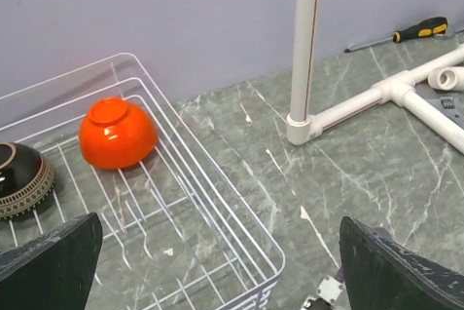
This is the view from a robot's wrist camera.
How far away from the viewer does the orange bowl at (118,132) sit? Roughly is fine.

Estimated at 22 in.

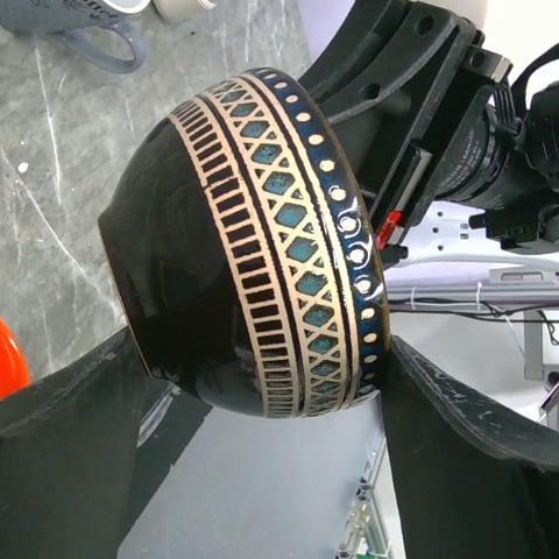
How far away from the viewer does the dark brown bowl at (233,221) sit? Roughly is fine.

Estimated at 5 in.

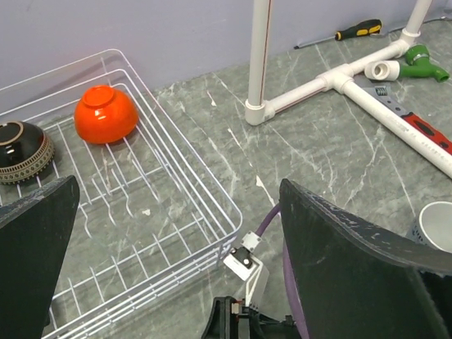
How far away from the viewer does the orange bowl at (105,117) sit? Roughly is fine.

Estimated at 22 in.

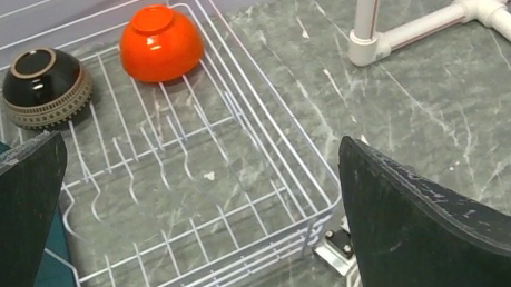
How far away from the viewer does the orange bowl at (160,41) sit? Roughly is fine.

Estimated at 23 in.

